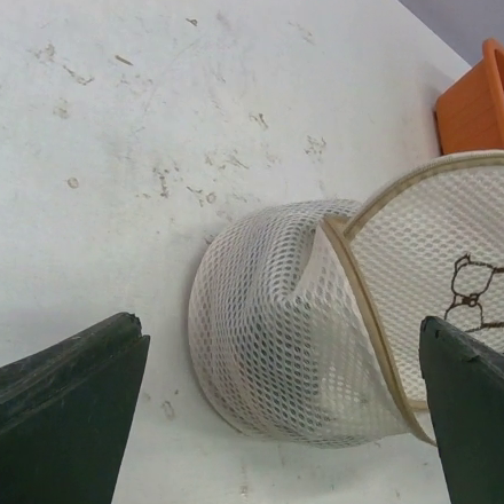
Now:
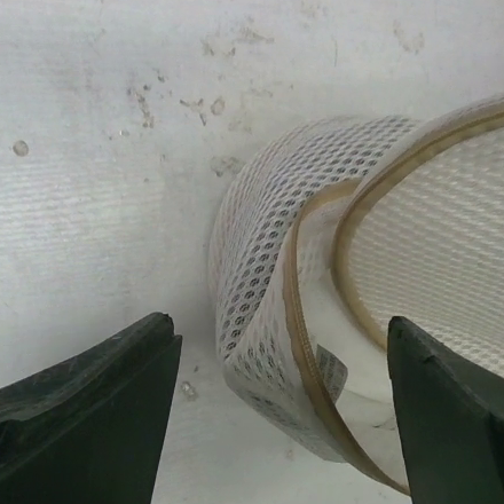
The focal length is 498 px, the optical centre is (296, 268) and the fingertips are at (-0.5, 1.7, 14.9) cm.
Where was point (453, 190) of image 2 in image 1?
[407, 218]
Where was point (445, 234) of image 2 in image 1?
[401, 251]
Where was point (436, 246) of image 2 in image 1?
[396, 261]
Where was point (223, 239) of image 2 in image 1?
[211, 280]
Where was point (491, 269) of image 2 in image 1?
[424, 280]
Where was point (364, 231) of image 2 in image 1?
[359, 247]
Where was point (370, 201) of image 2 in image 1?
[364, 220]
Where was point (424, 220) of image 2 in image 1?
[390, 240]
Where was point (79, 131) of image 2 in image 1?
[116, 184]
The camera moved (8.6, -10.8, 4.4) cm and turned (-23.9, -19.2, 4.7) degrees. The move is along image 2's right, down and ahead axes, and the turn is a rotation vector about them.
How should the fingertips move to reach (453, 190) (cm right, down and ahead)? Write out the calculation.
In image 1: (407, 218)
Lens distortion: small
With the camera's turn undone = (407, 218) rotated by (23.9, 19.2, -4.7) degrees = (628, -68)
Disparity in y = -68 - 190 = -258 px
Pixels from centre = -68 - 268 = -336 px
Depth = (focal length * move down - pixels from centre * move ahead) / disparity = (498 * (-10.8) - (-336) * 4.4) / (-258) = (-5378.4 - (-1478.4)) / (-258) = -3900 / (-258) = 15.1 cm
Right of the camera = (x - centre x) * depth / focal length = (453 - 296) * 15.1 / 498 = 4.8 cm
Down from the camera = (y - centre y) * depth / focal length = (190 - 268) * 15.1 / 498 = -2.4 cm
Offset = (right, down, depth) - fingertips = (4.8, -2.4, 15.1) - (-0.5, 1.7, 14.9) = (5.3, -4.1, 0.2) cm
Is that point where the fingertips would close? no
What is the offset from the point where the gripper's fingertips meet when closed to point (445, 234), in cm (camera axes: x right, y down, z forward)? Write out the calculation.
In image 1: (401, 251)
Lens distortion: small
With the camera's turn undone = (401, 251) rotated by (23.9, 19.2, -4.7) degrees = (614, -17)
Disparity in y = -17 - 234 = -251 px
Pixels from centre = -17 - 268 = -285 px
Depth = (focal length * move down - pixels from centre * move ahead) / disparity = (498 * (-10.8) - (-285) * 4.4) / (-251) = (-5378.4 - (-1254)) / (-251) = -4124.4 / (-251) = 16.4 cm
Right of the camera = (x - centre x) * depth / focal length = (445 - 296) * 16.4 / 498 = 4.9 cm
Down from the camera = (y - centre y) * depth / focal length = (234 - 268) * 16.4 / 498 = -1.1 cm
Offset = (right, down, depth) - fingertips = (4.9, -1.1, 16.4) - (-0.5, 1.7, 14.9) = (5.4, -2.8, 1.5) cm
Is that point where the fingertips would close? no
